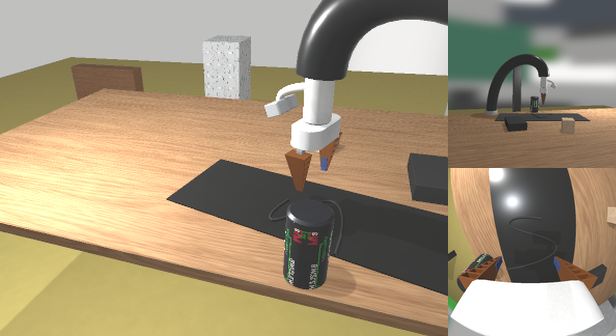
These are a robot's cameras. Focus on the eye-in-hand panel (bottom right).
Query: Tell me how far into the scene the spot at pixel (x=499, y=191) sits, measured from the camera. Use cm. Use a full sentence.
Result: In camera coordinates, the spot at pixel (x=499, y=191) has a depth of 14.4 cm.
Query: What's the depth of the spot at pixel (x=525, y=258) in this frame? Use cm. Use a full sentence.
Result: The distance between the lens and the spot at pixel (x=525, y=258) is 22.3 cm.
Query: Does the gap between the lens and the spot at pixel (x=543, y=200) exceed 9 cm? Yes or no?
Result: yes
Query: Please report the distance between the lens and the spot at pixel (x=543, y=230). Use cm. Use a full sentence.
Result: In camera coordinates, the spot at pixel (x=543, y=230) has a depth of 19.3 cm.
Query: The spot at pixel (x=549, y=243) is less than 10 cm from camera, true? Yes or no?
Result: no
